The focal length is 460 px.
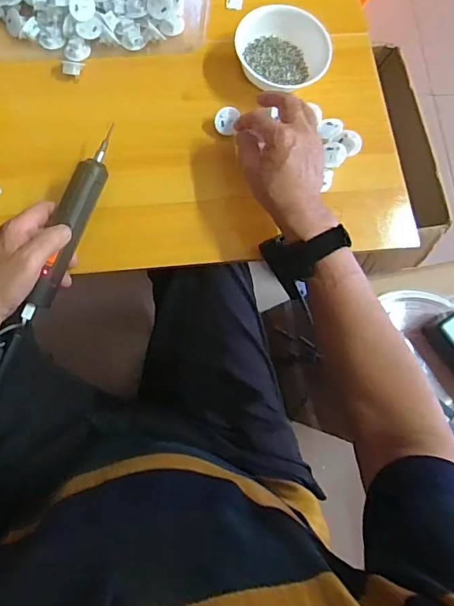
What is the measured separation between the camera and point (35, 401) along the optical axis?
1.785 feet

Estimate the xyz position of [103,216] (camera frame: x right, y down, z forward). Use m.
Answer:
(-0.145, -0.102, 0.525)

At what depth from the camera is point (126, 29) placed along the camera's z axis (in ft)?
1.728

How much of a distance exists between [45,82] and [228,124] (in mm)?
238

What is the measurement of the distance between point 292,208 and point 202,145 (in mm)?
160

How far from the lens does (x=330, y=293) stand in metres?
0.454

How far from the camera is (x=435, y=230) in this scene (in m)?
0.945

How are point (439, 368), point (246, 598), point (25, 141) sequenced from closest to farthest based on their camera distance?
point (246, 598) → point (25, 141) → point (439, 368)

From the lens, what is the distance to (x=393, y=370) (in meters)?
0.430

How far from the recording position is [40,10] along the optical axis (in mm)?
501

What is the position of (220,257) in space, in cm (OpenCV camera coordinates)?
(-0.8, -5.5, 53.3)

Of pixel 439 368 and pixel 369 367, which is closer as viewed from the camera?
pixel 369 367

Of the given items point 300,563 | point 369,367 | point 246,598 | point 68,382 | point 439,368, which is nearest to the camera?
point 246,598

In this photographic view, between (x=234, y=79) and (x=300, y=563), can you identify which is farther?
(x=234, y=79)

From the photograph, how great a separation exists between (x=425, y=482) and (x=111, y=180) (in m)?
0.415

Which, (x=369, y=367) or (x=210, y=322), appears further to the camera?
(x=210, y=322)

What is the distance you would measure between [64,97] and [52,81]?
0.093 ft

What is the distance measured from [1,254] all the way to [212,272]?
9.37 inches

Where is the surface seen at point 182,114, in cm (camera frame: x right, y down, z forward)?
(-5.5, -23.5, 54.8)

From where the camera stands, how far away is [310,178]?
0.477 m

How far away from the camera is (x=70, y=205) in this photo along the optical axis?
0.464m

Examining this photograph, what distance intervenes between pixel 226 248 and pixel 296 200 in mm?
111

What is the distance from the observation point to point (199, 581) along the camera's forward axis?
0.954 ft
